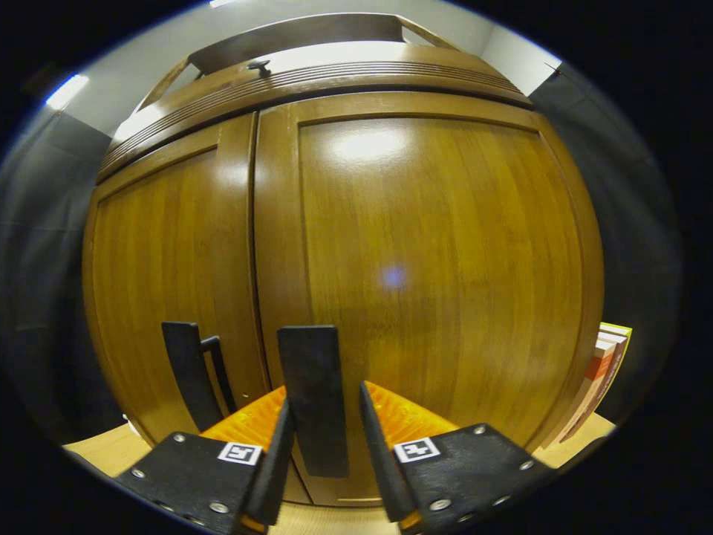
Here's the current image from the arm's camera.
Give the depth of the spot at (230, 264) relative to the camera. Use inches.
6.0
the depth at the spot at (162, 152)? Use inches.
6.5
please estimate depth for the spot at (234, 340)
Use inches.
5.8
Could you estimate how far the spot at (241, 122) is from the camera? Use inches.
6.5
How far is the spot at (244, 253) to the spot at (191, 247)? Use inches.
2.2
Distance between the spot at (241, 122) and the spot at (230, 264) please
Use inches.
6.1
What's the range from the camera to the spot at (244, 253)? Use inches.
6.0
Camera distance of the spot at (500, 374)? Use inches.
5.5
